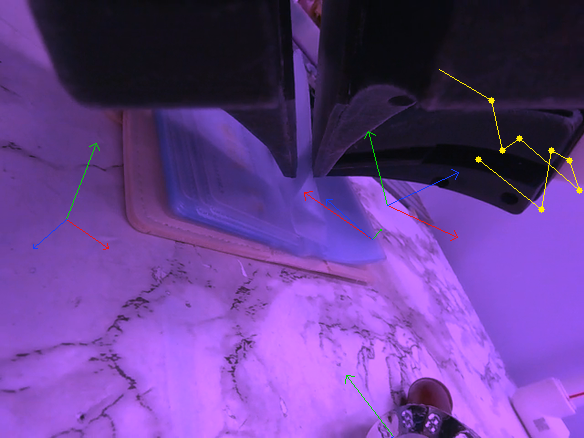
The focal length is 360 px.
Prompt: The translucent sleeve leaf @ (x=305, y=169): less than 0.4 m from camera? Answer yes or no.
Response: yes

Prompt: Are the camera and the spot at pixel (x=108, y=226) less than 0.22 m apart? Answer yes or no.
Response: yes

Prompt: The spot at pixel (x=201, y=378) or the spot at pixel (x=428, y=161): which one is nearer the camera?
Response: the spot at pixel (x=201, y=378)

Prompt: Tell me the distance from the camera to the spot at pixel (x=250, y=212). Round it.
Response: about 0.13 m

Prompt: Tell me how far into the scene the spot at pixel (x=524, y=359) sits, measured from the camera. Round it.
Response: about 0.50 m

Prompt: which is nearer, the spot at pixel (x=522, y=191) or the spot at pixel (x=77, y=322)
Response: the spot at pixel (x=77, y=322)

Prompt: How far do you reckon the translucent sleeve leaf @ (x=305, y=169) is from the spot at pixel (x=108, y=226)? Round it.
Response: about 0.10 m

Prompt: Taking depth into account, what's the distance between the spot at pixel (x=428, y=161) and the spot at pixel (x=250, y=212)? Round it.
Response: about 0.10 m

